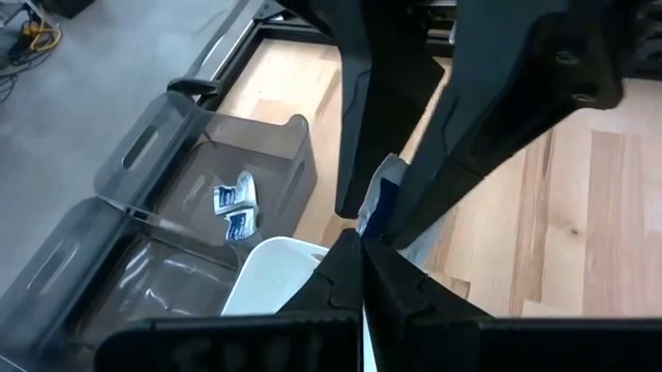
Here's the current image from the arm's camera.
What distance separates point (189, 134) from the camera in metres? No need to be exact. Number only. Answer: 0.4
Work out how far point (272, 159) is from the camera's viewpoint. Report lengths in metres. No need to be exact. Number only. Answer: 0.4
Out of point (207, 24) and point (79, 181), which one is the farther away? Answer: point (207, 24)
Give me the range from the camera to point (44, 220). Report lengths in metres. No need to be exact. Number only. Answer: 1.6
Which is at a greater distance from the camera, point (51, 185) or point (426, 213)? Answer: point (51, 185)
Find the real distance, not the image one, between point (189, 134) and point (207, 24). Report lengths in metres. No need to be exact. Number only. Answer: 2.0
